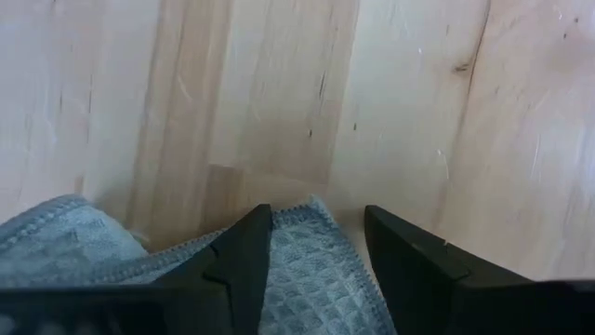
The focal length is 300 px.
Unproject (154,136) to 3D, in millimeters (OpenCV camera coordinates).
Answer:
(-45, -9, 96)

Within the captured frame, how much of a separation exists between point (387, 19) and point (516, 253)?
0.090 metres

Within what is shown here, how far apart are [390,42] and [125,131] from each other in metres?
0.088

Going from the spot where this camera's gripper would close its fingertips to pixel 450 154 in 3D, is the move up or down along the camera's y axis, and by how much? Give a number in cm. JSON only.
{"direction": "up", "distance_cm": 2.2}

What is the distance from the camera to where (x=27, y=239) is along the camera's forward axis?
0.287 ft

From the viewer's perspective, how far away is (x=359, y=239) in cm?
9.7

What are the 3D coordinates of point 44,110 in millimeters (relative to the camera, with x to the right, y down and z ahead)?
(-79, -17, 95)

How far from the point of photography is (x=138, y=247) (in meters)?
0.093

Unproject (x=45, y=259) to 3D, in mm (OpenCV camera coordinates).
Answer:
(-73, 27, 88)

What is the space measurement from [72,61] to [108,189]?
0.041 meters

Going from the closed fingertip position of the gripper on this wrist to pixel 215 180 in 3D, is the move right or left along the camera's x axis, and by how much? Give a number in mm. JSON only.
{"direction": "left", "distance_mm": 36}

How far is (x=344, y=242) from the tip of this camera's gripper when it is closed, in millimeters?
15

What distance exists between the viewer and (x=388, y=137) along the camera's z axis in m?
0.098

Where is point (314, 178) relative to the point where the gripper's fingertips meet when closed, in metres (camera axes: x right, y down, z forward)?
(-0.005, -0.015, -0.014)

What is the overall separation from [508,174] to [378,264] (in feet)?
0.175

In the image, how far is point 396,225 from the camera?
0.288 ft

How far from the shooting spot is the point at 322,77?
94mm

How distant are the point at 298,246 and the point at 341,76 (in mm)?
54

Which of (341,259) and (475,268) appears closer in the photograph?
(475,268)

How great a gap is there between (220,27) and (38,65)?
58 millimetres

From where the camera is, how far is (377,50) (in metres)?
0.095

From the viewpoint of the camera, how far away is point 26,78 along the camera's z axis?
93mm

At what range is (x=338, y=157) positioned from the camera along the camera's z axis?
0.315ft

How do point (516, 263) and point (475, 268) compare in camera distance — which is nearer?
point (475, 268)
